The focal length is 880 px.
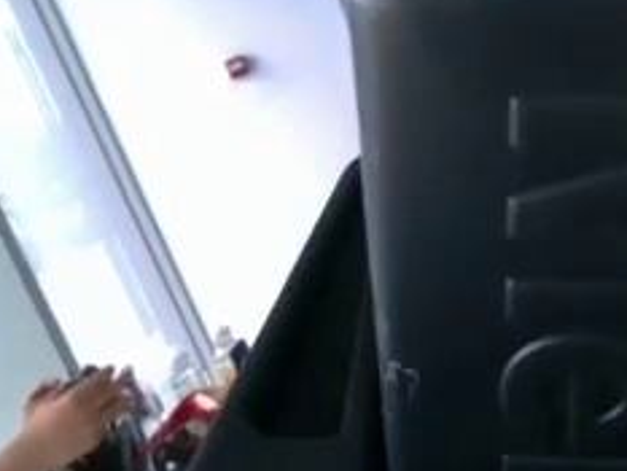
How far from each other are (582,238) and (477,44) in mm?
16

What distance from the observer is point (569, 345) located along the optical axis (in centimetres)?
6.5

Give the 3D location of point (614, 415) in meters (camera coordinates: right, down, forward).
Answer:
(0.024, 0.015, 0.068)

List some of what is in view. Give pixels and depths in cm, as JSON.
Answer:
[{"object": "grey bottle", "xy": [622, 184], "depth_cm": 5.6}]

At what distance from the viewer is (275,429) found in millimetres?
83

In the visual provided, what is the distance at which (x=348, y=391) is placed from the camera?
0.084 m

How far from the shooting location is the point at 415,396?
70mm

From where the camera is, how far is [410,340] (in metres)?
0.067

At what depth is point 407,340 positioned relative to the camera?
67mm

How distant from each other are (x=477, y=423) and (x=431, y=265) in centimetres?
1.6

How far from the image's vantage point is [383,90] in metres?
0.057

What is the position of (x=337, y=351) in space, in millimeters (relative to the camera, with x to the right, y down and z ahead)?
(3, 12, 89)

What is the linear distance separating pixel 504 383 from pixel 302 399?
24 mm

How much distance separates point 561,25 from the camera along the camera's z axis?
0.051 m
